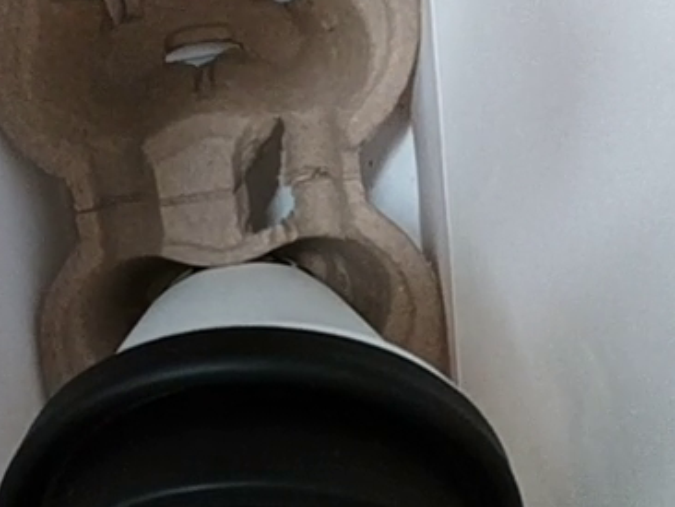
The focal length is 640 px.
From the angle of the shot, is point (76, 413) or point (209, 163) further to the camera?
point (209, 163)

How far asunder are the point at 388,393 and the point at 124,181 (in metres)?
0.12

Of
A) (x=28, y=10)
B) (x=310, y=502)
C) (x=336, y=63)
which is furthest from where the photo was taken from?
(x=336, y=63)

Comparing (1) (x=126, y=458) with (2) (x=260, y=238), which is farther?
(2) (x=260, y=238)

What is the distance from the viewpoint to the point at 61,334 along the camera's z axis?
0.550ft

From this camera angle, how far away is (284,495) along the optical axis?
0.07 m

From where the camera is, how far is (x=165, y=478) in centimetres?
6.5

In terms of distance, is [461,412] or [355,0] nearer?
[461,412]

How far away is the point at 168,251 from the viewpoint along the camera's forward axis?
17.3 cm

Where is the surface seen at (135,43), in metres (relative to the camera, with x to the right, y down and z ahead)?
(-0.055, -0.059, 0.165)

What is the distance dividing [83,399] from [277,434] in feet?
0.08

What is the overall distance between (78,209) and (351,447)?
0.12 meters

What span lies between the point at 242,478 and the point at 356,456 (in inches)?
0.56

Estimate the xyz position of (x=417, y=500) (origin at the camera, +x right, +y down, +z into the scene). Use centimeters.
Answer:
(1.0, 2.9, 7.0)

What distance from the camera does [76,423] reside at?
73 mm

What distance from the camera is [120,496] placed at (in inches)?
2.54

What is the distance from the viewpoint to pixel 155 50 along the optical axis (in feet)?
0.55

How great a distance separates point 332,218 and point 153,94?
0.06 meters

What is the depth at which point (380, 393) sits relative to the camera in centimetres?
7.7

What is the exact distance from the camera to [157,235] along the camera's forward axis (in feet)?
0.57

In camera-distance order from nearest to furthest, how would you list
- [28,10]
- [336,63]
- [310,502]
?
[310,502]
[28,10]
[336,63]

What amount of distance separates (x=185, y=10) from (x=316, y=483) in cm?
14.6

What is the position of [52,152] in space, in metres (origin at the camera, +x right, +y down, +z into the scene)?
(-0.076, -0.028, 0.158)
